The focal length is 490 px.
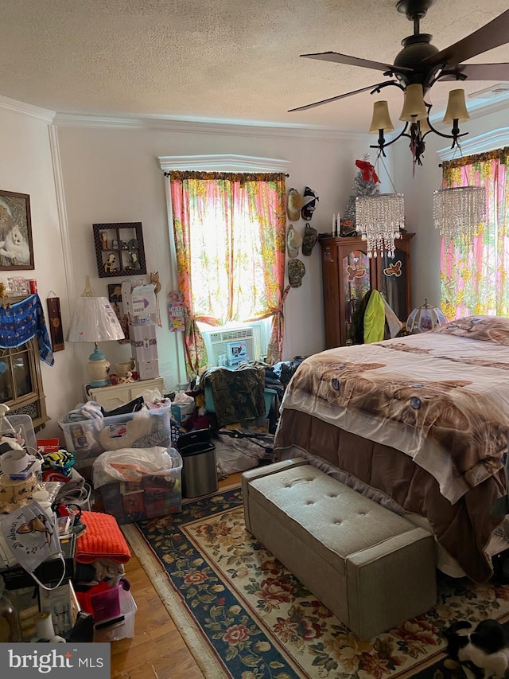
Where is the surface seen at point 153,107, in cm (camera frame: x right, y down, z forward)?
(-75, -171, 357)

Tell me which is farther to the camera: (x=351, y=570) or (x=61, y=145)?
(x=61, y=145)

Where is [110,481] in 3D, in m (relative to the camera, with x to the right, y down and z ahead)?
(-0.85, 0.83, 2.86)

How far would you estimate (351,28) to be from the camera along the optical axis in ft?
7.93

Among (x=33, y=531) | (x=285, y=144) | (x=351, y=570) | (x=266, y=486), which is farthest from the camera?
(x=285, y=144)

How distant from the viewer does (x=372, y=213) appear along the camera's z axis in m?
2.84

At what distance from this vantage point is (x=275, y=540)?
242cm

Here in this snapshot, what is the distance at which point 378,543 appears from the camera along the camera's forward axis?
202 centimetres

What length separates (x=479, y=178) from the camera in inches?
167

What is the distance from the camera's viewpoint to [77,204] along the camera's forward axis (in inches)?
147

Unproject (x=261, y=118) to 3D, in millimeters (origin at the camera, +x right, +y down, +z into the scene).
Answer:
(57, -1860, 4082)

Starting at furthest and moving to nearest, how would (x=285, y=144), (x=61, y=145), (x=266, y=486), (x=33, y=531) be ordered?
(x=285, y=144), (x=61, y=145), (x=266, y=486), (x=33, y=531)

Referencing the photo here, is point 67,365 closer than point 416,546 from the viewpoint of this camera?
No

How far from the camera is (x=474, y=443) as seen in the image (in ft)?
6.90

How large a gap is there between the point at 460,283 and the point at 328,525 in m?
3.19

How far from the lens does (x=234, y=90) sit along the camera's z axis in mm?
3281

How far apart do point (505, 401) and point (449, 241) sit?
105 inches

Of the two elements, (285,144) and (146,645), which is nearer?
(146,645)

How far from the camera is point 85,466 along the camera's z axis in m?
3.20

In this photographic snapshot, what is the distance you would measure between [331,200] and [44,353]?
10.0ft

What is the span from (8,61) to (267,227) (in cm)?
244

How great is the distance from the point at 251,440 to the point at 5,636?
2.34 meters

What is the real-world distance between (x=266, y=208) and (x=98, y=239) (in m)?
1.56
